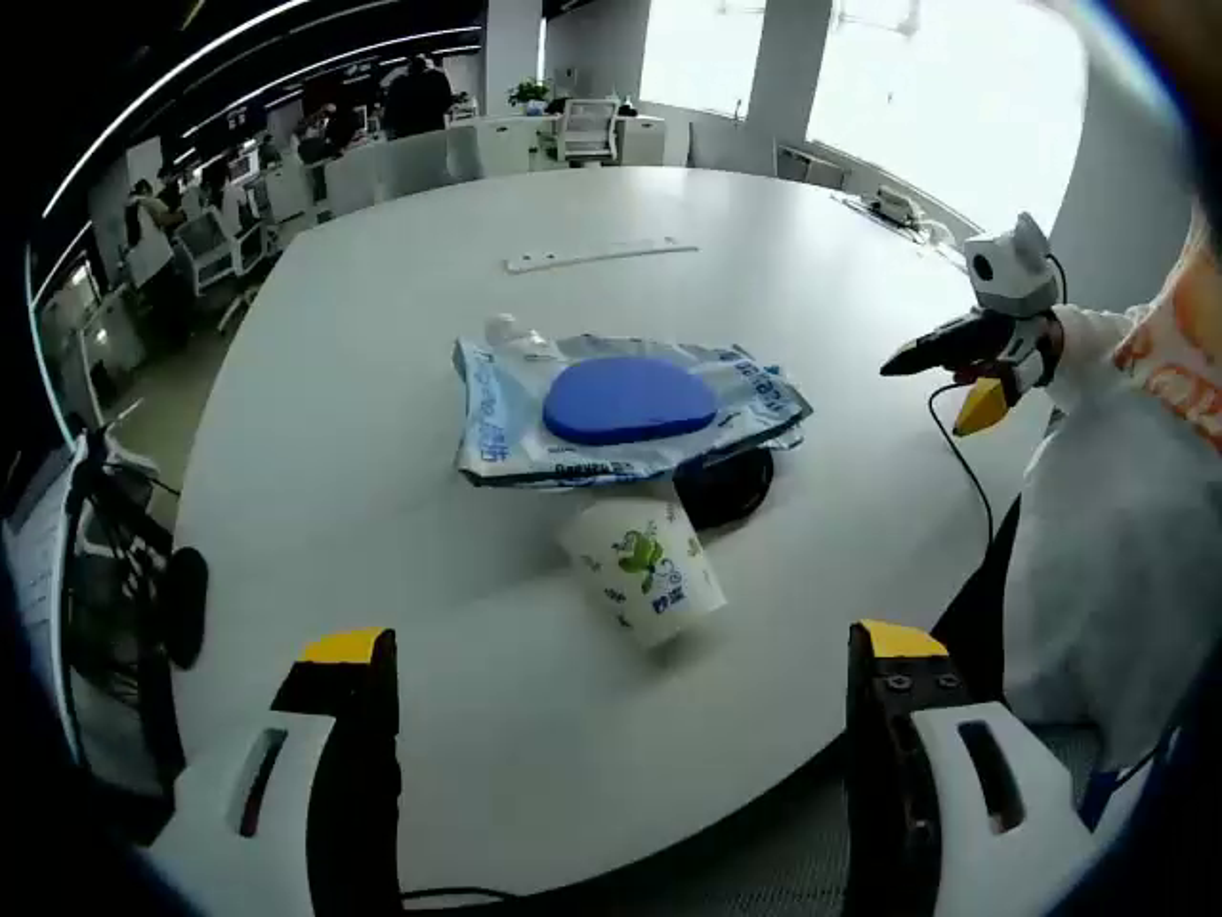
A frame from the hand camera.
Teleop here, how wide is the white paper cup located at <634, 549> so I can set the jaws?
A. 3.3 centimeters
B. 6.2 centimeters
B

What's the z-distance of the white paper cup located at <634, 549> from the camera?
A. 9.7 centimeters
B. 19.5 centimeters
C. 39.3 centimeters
B

